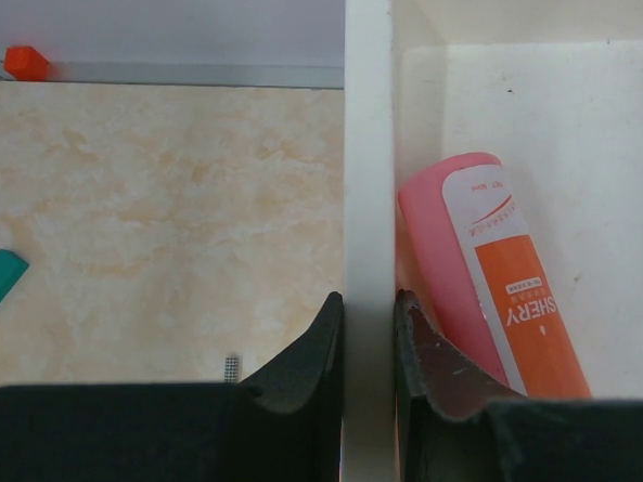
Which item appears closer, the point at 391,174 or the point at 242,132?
the point at 391,174

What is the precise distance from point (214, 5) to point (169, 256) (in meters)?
0.219

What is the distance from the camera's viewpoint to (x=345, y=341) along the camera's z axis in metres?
0.119

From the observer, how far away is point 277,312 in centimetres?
40.4

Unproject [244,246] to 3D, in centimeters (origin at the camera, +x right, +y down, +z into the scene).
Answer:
(-6.6, 0.5, 42.3)

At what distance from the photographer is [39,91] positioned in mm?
500

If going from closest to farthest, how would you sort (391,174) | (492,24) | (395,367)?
(395,367) → (391,174) → (492,24)

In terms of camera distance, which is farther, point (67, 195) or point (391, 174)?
point (67, 195)

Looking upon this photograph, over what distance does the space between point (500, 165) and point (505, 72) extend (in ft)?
0.164

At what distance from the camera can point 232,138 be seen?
1.475ft

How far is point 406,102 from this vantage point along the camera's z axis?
0.592ft

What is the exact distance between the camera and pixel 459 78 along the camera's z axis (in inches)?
7.14

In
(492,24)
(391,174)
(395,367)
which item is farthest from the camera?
(492,24)

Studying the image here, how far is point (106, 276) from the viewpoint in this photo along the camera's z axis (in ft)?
1.441

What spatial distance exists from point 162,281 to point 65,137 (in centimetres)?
18.2

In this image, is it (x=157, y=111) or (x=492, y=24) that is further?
(x=157, y=111)

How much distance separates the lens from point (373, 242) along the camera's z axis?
0.135m

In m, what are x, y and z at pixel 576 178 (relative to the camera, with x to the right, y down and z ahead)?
(0.095, -0.024, 0.165)

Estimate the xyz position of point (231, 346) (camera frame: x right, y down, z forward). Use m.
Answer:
(-0.074, 0.088, 0.404)

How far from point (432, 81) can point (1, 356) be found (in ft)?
1.454

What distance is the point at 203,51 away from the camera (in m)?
0.474

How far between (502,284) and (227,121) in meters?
0.370

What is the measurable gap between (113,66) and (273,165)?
216 mm
